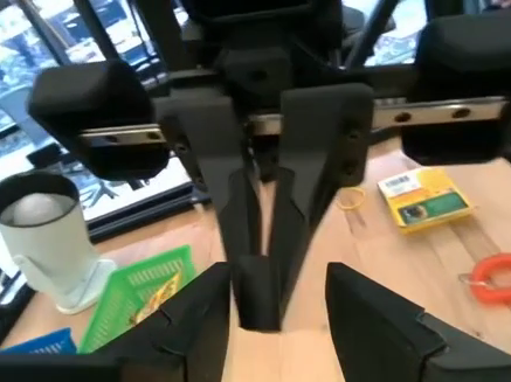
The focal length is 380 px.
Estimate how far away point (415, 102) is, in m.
0.139
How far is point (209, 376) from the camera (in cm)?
7.6
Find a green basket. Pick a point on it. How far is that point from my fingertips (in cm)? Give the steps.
Where the fingertips would meet: at (277, 280), depth ≈ 11.0 cm
Green basket: at (136, 280), depth ≈ 47.4 cm
Forward = object depth - fingertip depth = 47.4 - 11.0 = 36.4 cm
Right of the fingertips ≈ -14.2 cm
Down from the fingertips ≈ 6.5 cm
Total distance = √(forward² + right² + down²) = √(36.4² + (-14.2)² + 6.5²) = 39.6 cm
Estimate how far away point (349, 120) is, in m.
0.127
